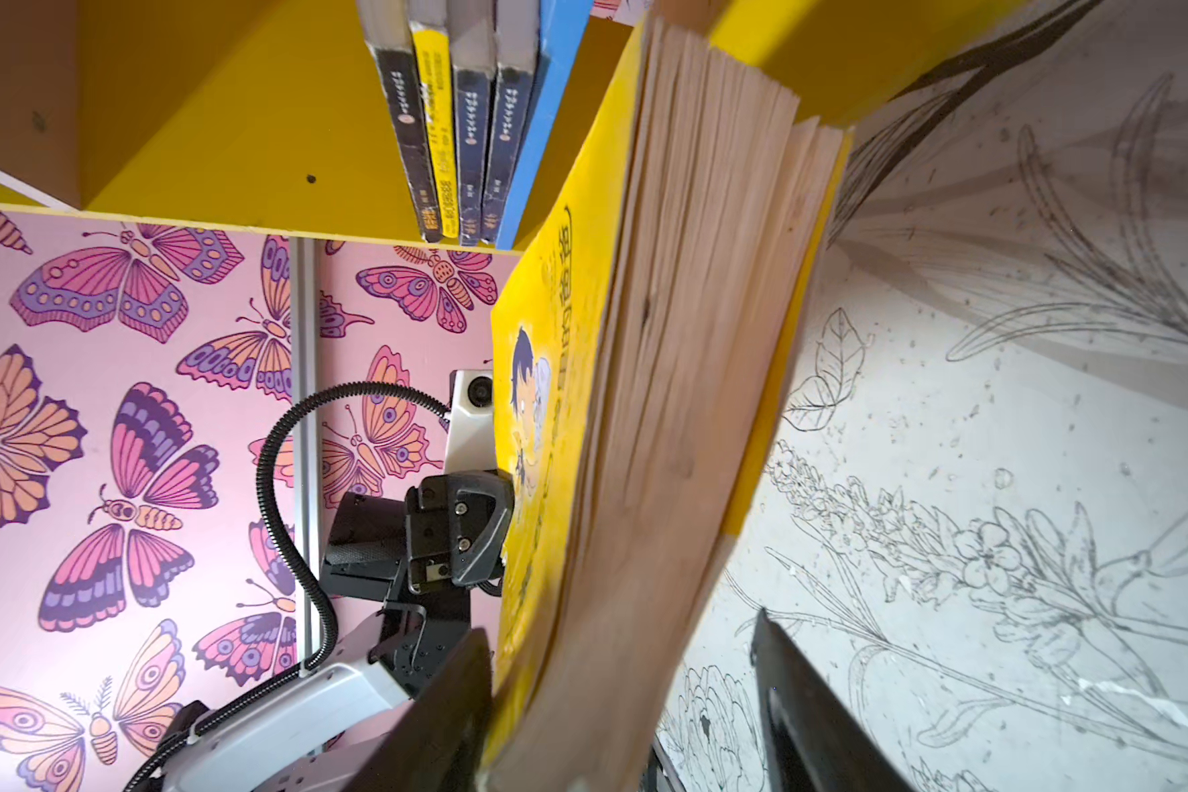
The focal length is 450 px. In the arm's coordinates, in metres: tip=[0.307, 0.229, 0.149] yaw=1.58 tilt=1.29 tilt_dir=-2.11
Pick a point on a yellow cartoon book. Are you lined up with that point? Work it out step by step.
Yellow cartoon book: pixel (680, 172)
Going straight down, the gripper lands at: (1045, 573)
Gap right in the picture ≈ 0.034 m (as if seen from straight overhead; perspective puts the point's pixel left of the landing spot)
Gap up in the picture ≈ 0.079 m
Picture right, in the arm's axes = (cos(yaw), sin(yaw)) = (cos(1.58), sin(1.58)) = (-0.009, 1.000)
Picture up, in the arm's axes = (-sin(yaw), cos(yaw)) = (-1.000, -0.009)
Move = gap right × picture right + gap up × picture up = 0.034 × (-0.009, 1.000) + 0.079 × (-1.000, -0.009) = (-0.079, 0.033) m
New position = tip + move = (0.307, 0.229) + (-0.079, 0.033) = (0.228, 0.262) m
Distance to move = √((-0.079)² + 0.033²) = 0.086 m
Lined up (within 0.02 m)? 0.086 ≥ 0.02, so no
